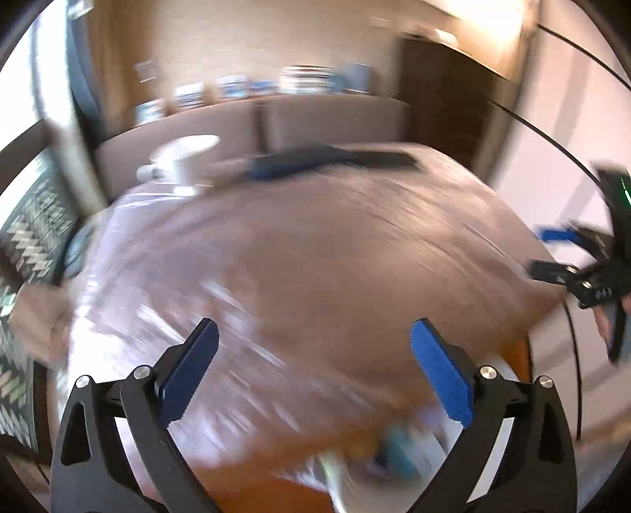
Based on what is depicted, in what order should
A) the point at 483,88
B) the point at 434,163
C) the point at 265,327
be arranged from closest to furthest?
1. the point at 265,327
2. the point at 434,163
3. the point at 483,88

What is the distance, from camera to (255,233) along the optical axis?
0.798 feet

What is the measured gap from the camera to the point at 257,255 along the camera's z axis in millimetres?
223

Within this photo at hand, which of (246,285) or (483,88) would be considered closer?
(246,285)

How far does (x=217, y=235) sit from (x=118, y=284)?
12.5 cm

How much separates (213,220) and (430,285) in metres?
0.236

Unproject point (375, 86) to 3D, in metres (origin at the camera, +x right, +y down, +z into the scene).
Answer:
(0.457, -1.246, 1.398)

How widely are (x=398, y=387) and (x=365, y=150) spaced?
0.363 m

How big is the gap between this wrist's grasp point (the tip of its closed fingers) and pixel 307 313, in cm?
5.5

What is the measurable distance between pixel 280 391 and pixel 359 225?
0.594ft

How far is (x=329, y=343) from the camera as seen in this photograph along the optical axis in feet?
0.554

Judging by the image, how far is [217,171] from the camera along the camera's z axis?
33.3 cm

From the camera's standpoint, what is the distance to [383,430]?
125 mm

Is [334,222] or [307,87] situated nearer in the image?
[334,222]

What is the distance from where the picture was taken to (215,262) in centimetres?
21.6

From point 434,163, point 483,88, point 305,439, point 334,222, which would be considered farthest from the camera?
point 483,88

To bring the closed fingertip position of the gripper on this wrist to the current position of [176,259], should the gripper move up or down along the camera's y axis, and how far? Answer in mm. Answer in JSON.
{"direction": "up", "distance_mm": 34}

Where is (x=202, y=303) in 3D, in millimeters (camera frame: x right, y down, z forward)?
(-91, 37, 185)

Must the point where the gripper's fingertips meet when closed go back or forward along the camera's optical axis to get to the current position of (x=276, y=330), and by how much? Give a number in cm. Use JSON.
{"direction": "forward", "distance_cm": 4.4}

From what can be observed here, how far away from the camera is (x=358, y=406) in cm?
13.8

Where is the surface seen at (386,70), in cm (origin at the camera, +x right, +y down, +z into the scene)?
(54.2, -137.1, 132.7)

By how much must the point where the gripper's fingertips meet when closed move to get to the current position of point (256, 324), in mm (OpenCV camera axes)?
(-42, 15, 46)

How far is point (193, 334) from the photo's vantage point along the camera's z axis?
3.52 inches

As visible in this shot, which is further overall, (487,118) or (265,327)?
(487,118)

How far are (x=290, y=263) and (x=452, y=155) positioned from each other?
1.796 m

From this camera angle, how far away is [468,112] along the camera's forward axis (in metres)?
1.237

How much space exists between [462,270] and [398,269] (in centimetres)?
7.5
